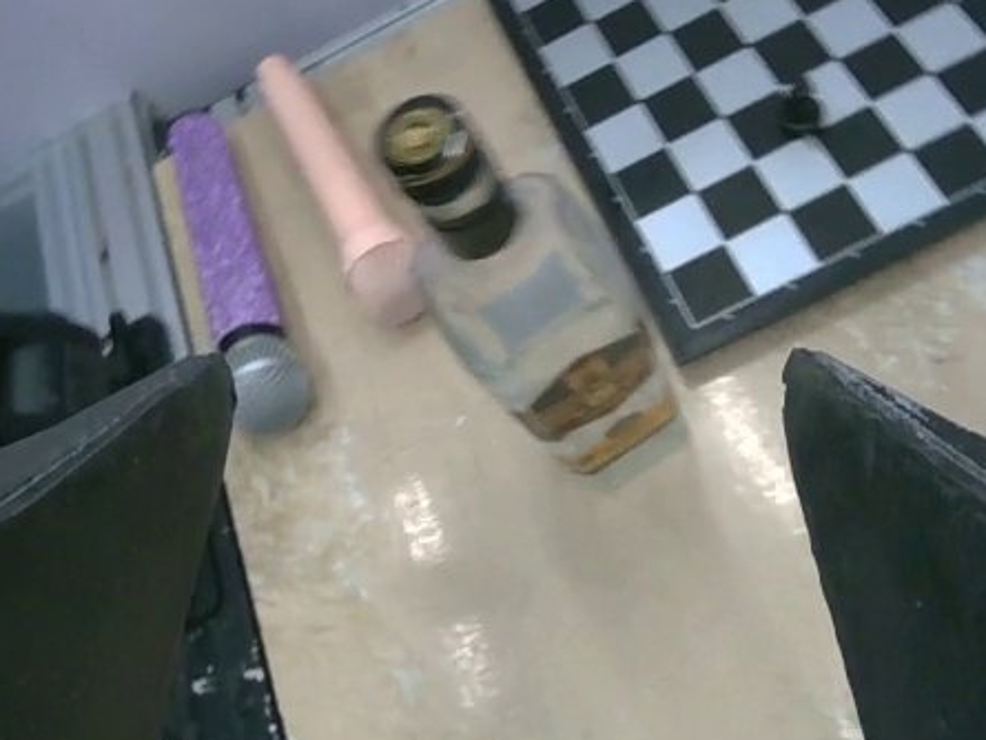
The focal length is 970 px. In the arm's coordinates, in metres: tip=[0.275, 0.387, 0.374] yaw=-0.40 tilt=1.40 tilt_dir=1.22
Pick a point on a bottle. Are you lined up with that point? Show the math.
Bottle: at (521, 275)
Going straight down, the gripper lands at: (724, 722)
Offset right in the image ≈ -0.030 m
Offset up in the image ≈ 0.107 m
Image right, in the arm's axes = (cos(yaw), sin(yaw)) = (cos(-0.40), sin(-0.40)) = (0.921, -0.389)
Image up, in the arm's axes = (-sin(yaw), cos(yaw)) = (0.389, 0.921)
Move = offset right * image right + offset up * image up = -0.030 * (0.921, -0.389) + 0.107 * (0.389, 0.921) = (0.014, 0.110) m
New position = tip + move = (0.275, 0.387) + (0.014, 0.110) = (0.289, 0.497) m
Distance to move = sqrt(0.014^2 + 0.110^2) = 0.111 m
Lined up (within 0.02 m)? 0.111 >= 0.02, so no
